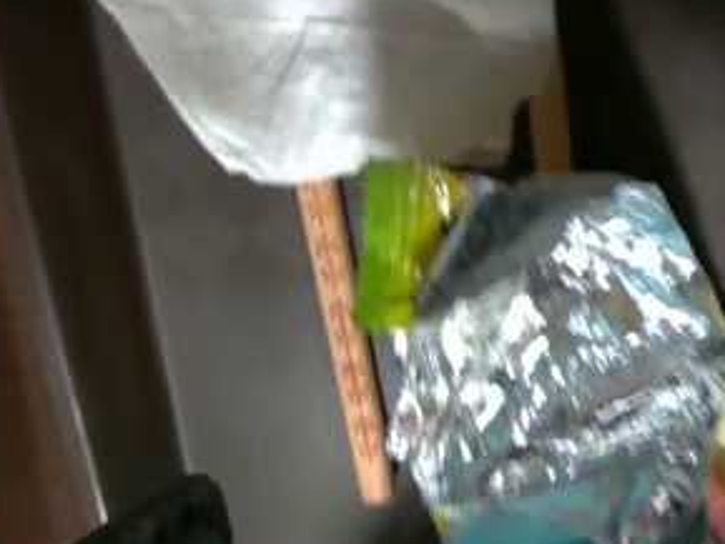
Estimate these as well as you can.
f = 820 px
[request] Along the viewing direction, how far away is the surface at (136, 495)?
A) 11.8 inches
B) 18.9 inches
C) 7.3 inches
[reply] C
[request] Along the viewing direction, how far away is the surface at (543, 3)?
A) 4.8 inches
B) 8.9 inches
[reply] A
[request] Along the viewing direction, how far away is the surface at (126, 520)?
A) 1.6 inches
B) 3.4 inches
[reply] B
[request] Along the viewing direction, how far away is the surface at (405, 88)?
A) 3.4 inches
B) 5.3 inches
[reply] B
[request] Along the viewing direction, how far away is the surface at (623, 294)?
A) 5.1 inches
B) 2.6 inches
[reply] A
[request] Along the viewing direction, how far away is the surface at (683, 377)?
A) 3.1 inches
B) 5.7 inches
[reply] B
